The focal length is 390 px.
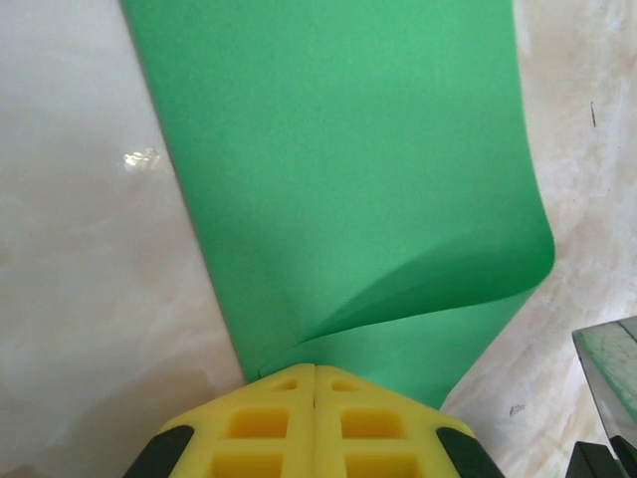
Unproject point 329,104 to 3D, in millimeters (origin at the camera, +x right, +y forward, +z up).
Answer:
(4, 79, 28)

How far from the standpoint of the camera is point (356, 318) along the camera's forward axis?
9.7 cm

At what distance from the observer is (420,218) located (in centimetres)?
10.3

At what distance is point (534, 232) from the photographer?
5.58 inches

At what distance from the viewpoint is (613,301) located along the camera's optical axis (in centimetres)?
21.3

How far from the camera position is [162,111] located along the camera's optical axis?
0.205 feet

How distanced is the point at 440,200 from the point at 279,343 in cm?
5.7

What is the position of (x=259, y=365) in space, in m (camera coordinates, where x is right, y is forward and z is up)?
(-0.011, 0.084, -0.027)

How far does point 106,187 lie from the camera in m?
0.061

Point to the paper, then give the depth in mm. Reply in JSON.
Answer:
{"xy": [338, 179], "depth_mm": 85}

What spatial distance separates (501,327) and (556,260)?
0.042 meters

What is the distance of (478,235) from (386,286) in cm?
3.9

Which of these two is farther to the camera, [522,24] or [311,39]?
[522,24]

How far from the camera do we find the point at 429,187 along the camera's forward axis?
0.336 feet

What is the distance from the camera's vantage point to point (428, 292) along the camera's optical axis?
111mm

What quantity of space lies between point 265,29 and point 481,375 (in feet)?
0.446

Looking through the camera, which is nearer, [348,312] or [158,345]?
[158,345]

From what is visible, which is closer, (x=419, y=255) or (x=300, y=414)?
(x=300, y=414)
